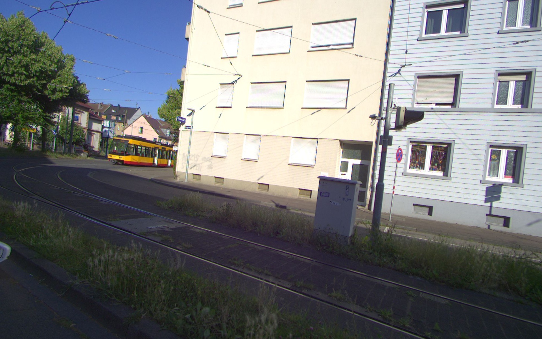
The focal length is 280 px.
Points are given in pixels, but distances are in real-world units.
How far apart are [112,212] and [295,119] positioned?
10.6 metres

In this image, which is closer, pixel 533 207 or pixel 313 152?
pixel 533 207

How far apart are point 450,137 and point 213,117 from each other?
12942mm

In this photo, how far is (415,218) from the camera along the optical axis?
12.4 metres

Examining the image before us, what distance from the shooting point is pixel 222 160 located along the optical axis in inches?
681

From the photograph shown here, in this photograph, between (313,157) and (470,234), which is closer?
(470,234)

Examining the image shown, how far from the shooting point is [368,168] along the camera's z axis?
561 inches

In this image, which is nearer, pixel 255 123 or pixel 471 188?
pixel 471 188

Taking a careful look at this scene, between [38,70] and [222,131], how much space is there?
63.4 ft

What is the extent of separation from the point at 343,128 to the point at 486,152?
6082 millimetres

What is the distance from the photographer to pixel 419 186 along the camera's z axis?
12.6 metres

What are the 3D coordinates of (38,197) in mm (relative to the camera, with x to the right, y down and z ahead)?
(-6673, 548, 7966)

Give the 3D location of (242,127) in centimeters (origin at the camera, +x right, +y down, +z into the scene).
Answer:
(-179, -284, 1675)

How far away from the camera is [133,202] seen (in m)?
8.53

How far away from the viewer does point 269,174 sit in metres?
15.9

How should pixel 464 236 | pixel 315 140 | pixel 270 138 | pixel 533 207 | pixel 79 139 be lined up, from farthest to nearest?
pixel 79 139, pixel 270 138, pixel 315 140, pixel 533 207, pixel 464 236

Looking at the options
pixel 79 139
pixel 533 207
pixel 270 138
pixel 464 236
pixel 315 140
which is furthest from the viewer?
pixel 79 139

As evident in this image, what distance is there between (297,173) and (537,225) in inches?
402

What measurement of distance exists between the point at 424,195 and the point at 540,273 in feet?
27.7

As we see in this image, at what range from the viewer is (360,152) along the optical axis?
568 inches

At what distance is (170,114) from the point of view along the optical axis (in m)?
37.5

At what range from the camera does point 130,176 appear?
19203mm

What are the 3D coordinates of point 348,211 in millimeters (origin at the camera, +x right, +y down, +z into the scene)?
(1602, 697, 5858)
